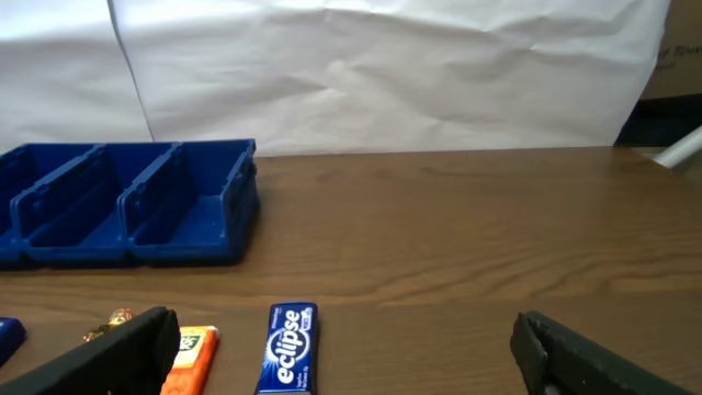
Before grasping, in my camera's picture, do I need to go up or down to point straight at the blue pack at x=289, y=372?

down

Operator question: is the orange box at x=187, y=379 on the right of the gripper?

nope

In the eye-in-hand camera, how far vertically is the orange box from the gripper's approach line (millimetres)?

155 mm down

Is the target, the blue pack at x=289, y=372, left or right of where the fingers are?

left

